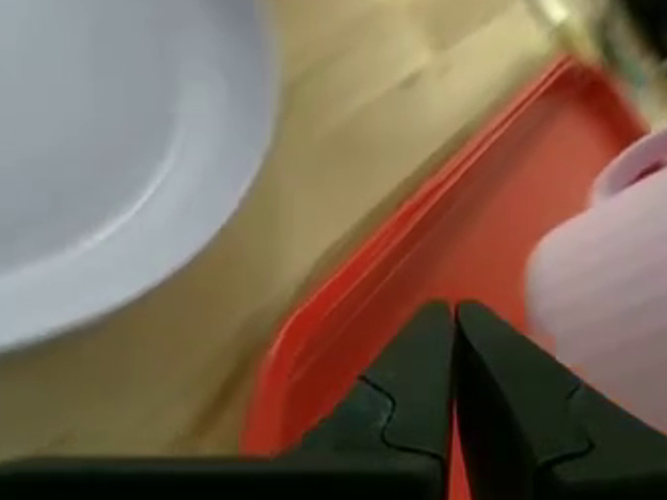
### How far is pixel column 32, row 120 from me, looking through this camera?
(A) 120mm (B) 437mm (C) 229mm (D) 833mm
C

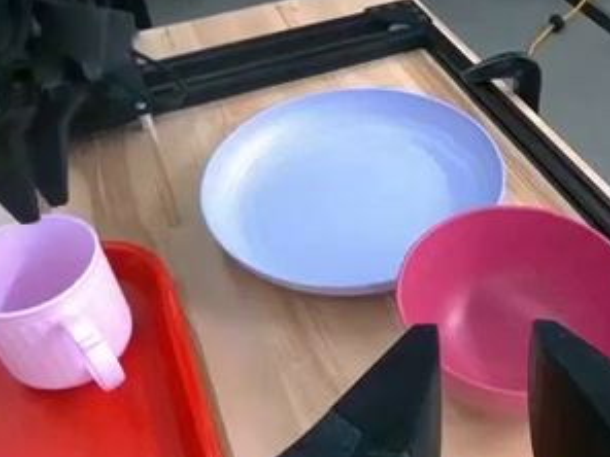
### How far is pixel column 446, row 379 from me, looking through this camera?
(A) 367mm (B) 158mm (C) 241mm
A

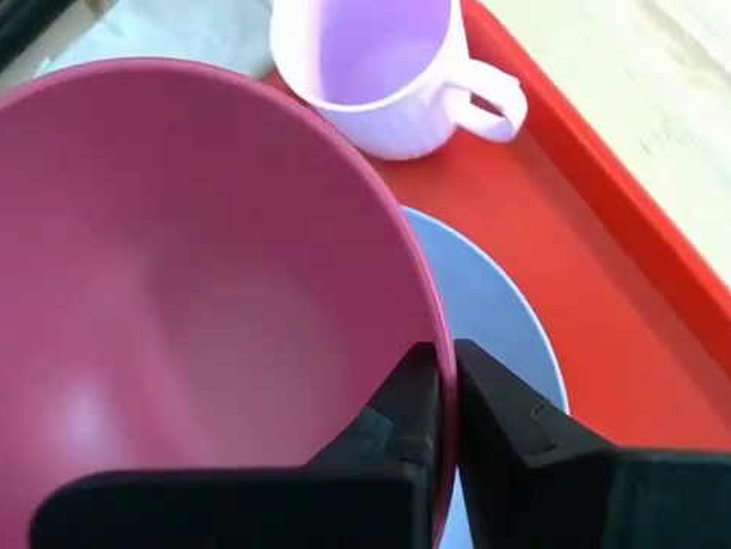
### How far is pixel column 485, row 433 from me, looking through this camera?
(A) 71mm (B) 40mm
A

